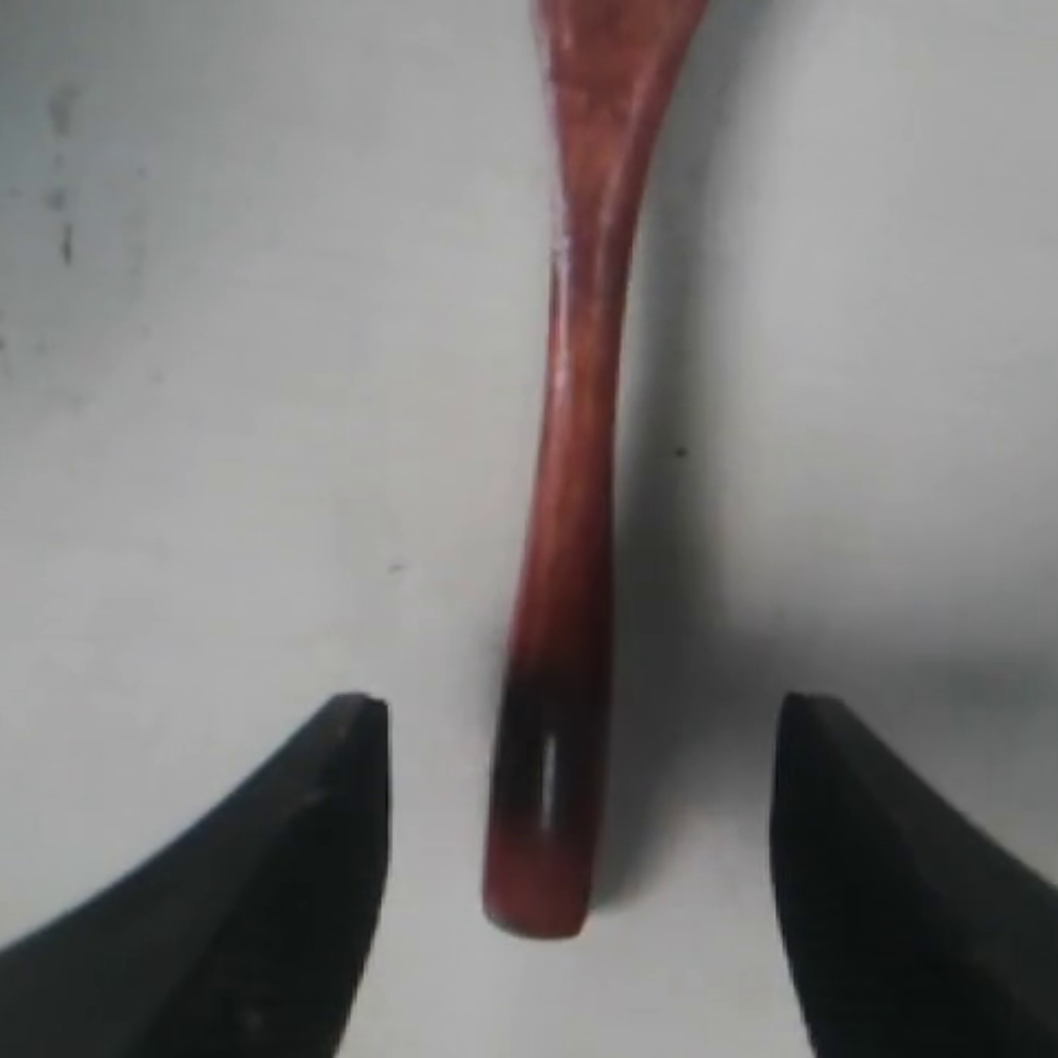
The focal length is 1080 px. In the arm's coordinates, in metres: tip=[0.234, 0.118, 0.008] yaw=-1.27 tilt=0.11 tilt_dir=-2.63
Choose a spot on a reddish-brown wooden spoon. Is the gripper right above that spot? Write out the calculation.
Reddish-brown wooden spoon: at (613, 54)
Spot straight below the gripper: (587, 718)
Gap right in the picture ~ 0.001 m
Gap up in the picture ~ 0.072 m
Picture right, in the arm's axes = (cos(yaw), sin(yaw)) = (cos(-1.27), sin(-1.27)) = (0.296, -0.955)
Picture up, in the arm's axes = (-sin(yaw), cos(yaw)) = (0.955, 0.296)
Move = gap right * picture right + gap up * picture up = 0.001 * (0.296, -0.955) + 0.072 * (0.955, 0.296) = (0.069, 0.020) m
Target = tip + move = (0.234, 0.118) + (0.069, 0.020) = (0.303, 0.138) m
Distance to move = sqrt(0.069**2 + 0.020**2) = 0.072 m
Lined up (within 0.02 m)? 0.072 >= 0.02, so no
